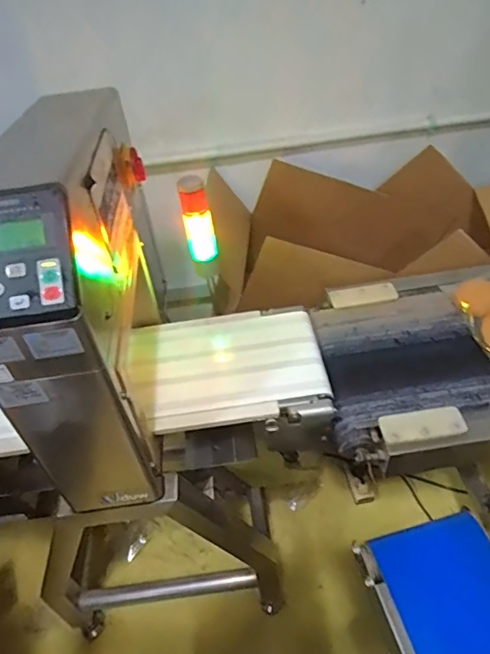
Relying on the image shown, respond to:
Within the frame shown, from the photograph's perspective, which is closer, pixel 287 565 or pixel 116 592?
pixel 116 592

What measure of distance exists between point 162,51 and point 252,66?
0.281 metres

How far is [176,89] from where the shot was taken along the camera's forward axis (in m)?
1.407

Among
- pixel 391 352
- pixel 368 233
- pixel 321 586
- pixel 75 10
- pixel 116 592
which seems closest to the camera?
pixel 391 352

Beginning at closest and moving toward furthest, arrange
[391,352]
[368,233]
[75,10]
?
[391,352] < [75,10] < [368,233]

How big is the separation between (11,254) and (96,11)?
835 mm

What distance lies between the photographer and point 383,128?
5.412 ft

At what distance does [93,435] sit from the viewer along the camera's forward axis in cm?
92.0

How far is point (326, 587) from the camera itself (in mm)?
1306

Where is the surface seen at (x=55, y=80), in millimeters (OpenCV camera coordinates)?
(-451, -586, 1172)

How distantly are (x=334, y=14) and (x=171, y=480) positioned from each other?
1297 mm

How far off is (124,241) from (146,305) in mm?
169

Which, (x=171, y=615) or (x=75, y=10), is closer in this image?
(x=75, y=10)

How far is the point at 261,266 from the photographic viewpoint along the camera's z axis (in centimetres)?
121.1

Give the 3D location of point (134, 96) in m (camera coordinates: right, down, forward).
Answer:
(-0.301, -0.625, 1.336)

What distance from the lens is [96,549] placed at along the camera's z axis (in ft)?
4.736

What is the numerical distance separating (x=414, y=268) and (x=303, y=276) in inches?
10.53

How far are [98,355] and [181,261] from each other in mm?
1084

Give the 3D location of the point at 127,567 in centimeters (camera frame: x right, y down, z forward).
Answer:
(-33.6, 69.0, 141.3)

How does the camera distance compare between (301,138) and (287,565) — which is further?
(301,138)

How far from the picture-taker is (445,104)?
1584 mm

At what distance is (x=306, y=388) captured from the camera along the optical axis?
0.886m

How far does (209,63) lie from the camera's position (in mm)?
1408
